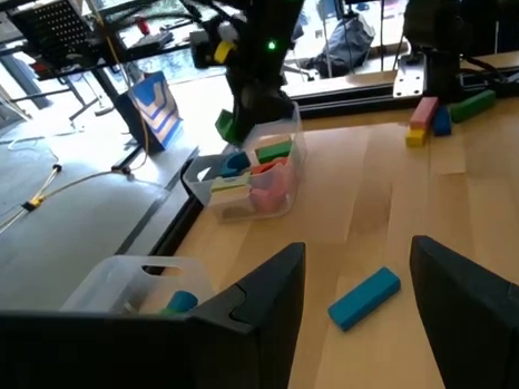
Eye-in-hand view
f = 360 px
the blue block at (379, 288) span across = 3 centimeters.
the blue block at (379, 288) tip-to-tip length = 8 centimeters.
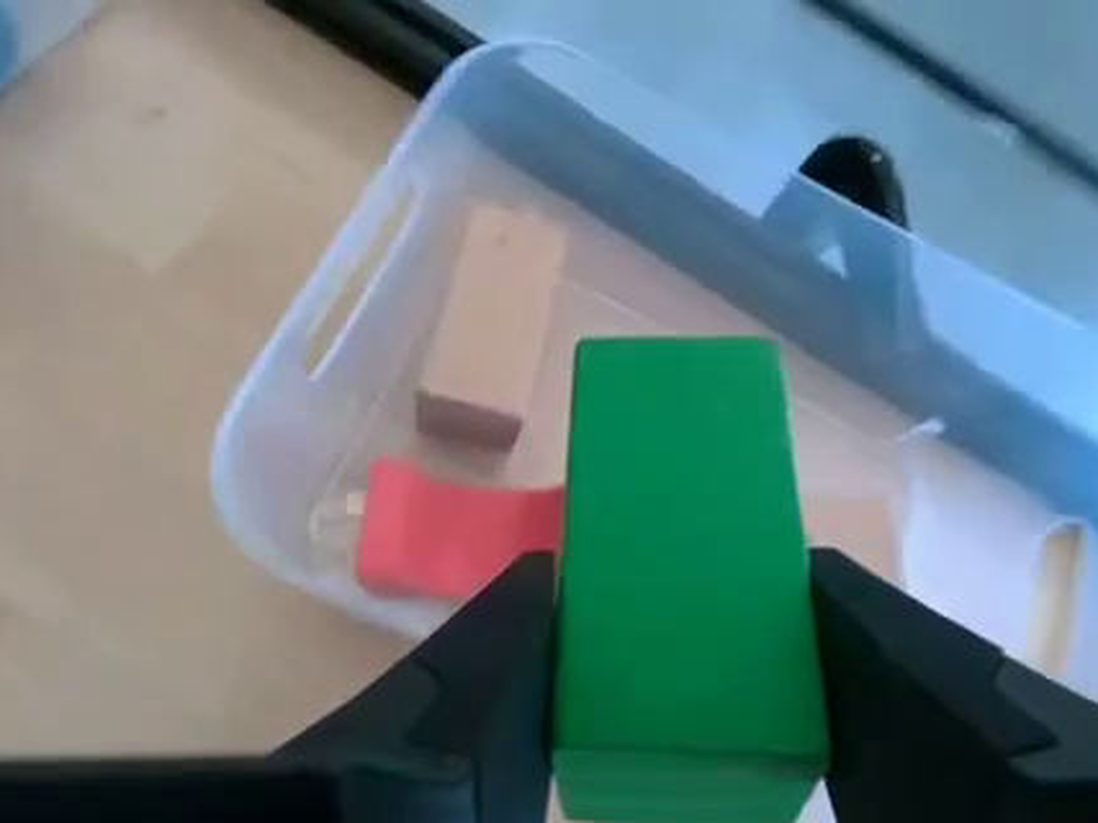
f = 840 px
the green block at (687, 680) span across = 3 centimeters.
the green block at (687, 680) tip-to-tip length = 6 centimeters.
